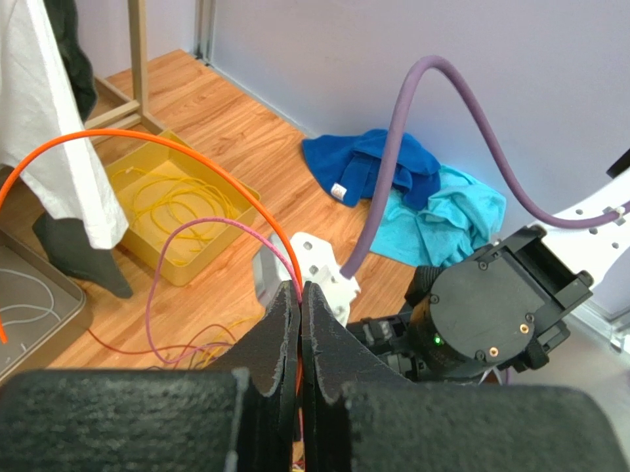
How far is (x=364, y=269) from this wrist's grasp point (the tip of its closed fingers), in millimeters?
565

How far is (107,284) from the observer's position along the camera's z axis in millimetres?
506

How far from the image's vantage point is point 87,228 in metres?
0.342

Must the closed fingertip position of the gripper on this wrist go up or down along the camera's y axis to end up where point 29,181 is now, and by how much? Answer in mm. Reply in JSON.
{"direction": "up", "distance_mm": 73}

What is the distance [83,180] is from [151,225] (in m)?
0.328

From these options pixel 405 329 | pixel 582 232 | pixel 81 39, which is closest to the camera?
pixel 405 329

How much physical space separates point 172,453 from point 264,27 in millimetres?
947

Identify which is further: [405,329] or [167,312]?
[167,312]

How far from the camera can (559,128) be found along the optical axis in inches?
25.83

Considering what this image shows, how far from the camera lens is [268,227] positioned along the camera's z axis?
70.7 cm

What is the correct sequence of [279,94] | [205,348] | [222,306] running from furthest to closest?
[279,94]
[222,306]
[205,348]

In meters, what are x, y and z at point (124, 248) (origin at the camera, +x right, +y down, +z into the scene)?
(-0.279, 0.019, 0.611)

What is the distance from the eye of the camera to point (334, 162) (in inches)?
31.70

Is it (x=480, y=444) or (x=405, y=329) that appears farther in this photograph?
(x=405, y=329)

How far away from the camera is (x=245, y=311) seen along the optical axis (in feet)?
1.985

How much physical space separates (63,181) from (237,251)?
0.300m

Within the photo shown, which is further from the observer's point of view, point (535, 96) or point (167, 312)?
point (535, 96)

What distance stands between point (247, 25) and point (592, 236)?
0.798 meters

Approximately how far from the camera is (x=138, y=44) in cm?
64.9

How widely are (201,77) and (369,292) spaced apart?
0.577 metres

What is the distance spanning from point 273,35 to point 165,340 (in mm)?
637

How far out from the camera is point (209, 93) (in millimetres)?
869

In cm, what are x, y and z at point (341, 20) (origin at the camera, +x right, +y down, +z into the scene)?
(4.6, -38.4, 76.1)

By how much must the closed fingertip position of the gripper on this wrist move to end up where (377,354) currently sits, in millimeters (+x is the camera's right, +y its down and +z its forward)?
(47, 60, 141)

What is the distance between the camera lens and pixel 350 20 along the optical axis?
2.465 ft

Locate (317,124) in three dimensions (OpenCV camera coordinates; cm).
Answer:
(0.5, -24.1, 92.1)

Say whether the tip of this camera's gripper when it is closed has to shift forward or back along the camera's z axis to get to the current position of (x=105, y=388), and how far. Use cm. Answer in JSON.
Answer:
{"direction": "back", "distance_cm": 11.7}
